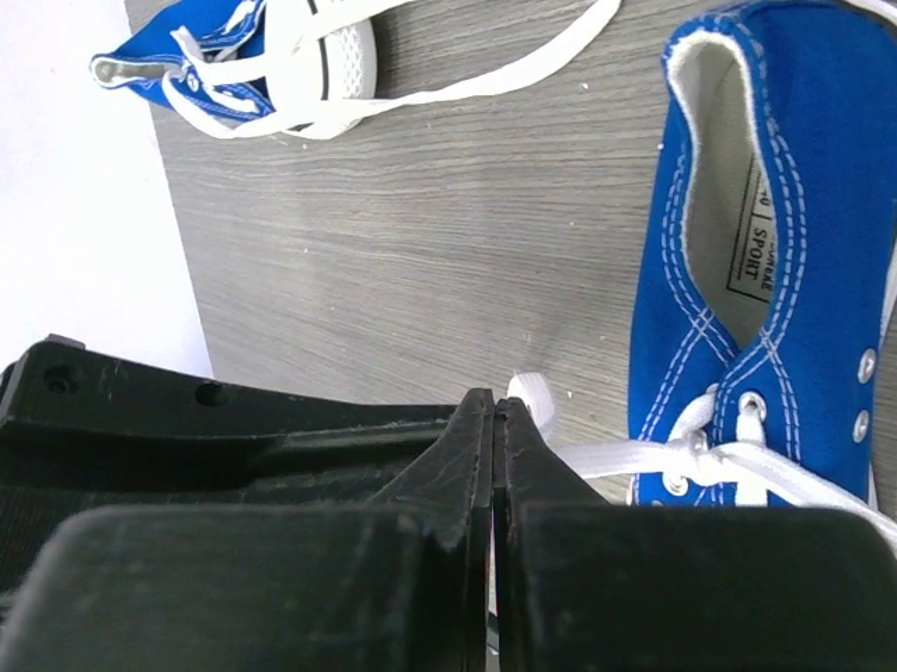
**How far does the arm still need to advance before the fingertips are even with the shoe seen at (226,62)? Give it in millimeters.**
230 millimeters

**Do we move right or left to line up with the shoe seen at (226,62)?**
Left

